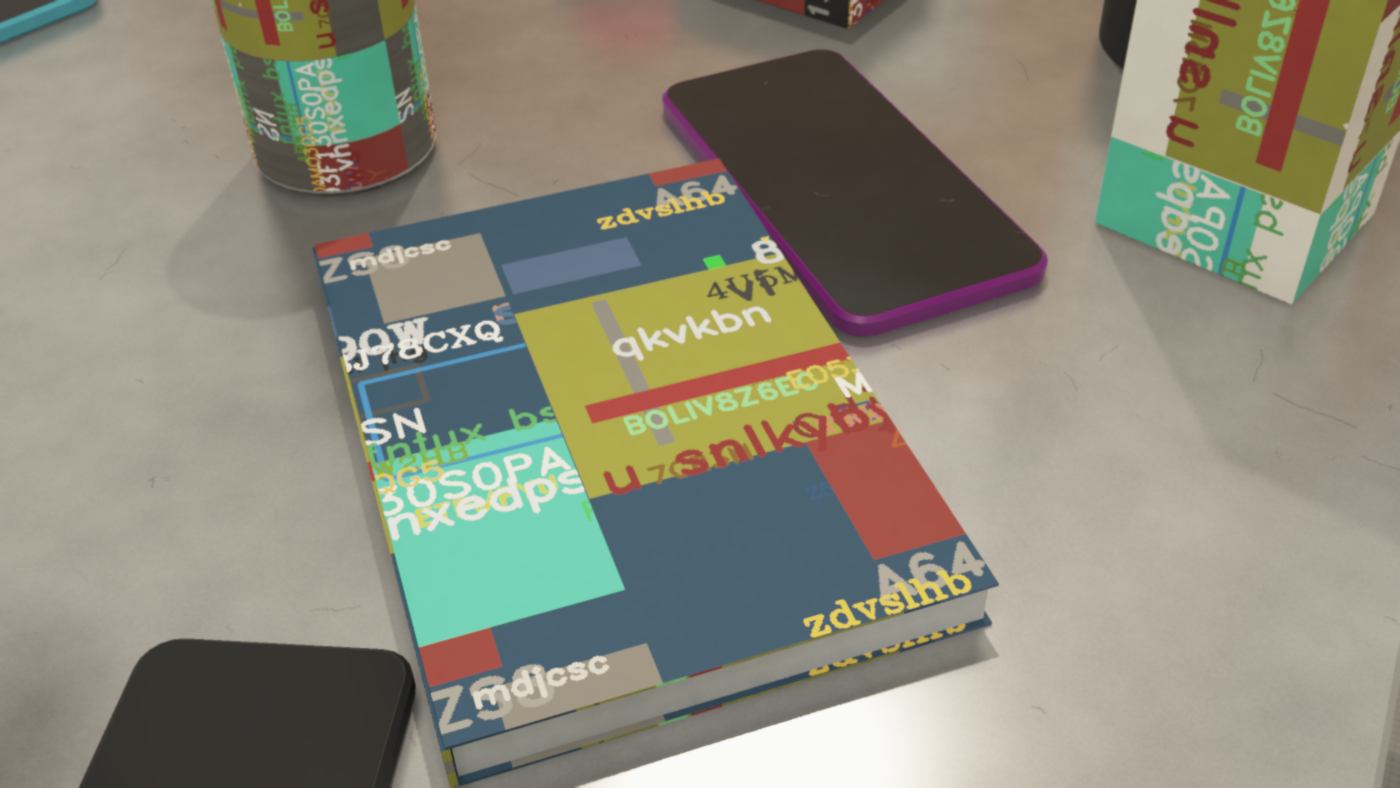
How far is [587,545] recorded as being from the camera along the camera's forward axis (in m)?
0.372

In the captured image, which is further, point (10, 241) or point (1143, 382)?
point (10, 241)

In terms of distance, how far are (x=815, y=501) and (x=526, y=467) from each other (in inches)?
3.06

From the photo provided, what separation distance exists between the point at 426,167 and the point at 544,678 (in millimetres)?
249

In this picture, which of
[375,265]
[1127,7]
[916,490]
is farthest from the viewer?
[1127,7]

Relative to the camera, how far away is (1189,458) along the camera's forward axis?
413 mm

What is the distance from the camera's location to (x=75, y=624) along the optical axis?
0.377m

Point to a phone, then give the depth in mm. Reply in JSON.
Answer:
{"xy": [854, 192], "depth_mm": 499}

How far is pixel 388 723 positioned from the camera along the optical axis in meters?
0.342

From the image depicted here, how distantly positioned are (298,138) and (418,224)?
59 mm

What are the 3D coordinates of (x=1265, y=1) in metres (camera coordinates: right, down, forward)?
(0.160, -0.111, 0.415)

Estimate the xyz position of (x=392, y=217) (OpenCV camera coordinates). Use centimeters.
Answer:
(-10.7, -6.1, 50.9)

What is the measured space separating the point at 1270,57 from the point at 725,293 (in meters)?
0.172

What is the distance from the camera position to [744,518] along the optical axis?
37.8 centimetres

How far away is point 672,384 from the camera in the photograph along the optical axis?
417 mm

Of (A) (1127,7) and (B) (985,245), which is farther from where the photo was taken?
(A) (1127,7)

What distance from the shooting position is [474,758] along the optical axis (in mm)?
337

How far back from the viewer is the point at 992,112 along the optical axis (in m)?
0.551
